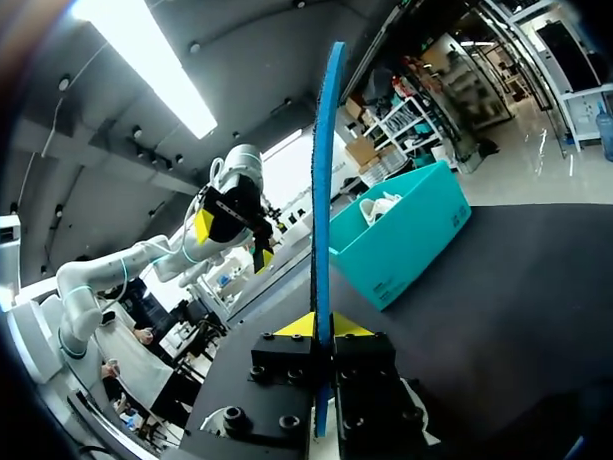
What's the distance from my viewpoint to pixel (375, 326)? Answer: 32.1 centimeters
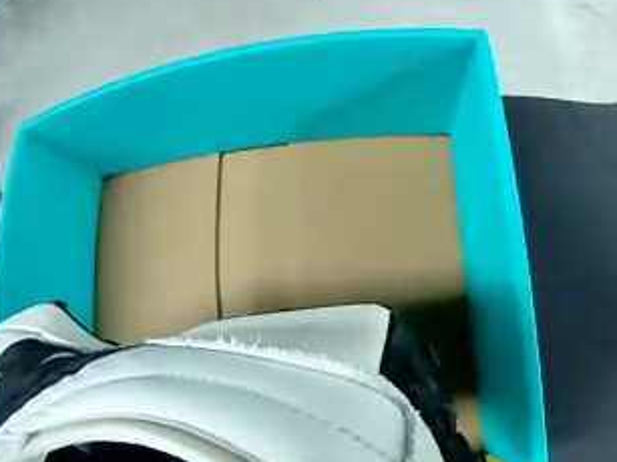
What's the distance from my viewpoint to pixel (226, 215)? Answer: 37.5 centimeters
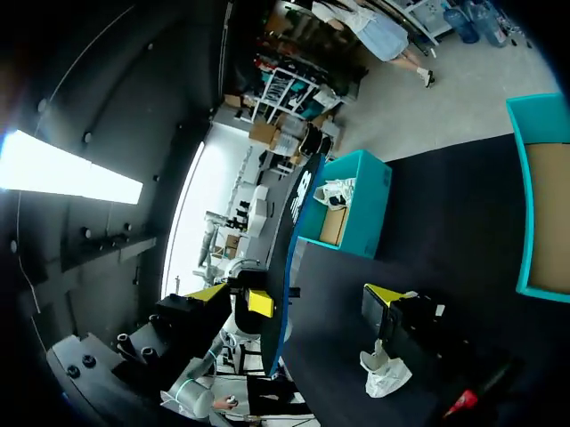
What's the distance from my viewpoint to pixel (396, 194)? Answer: 50.1 centimeters
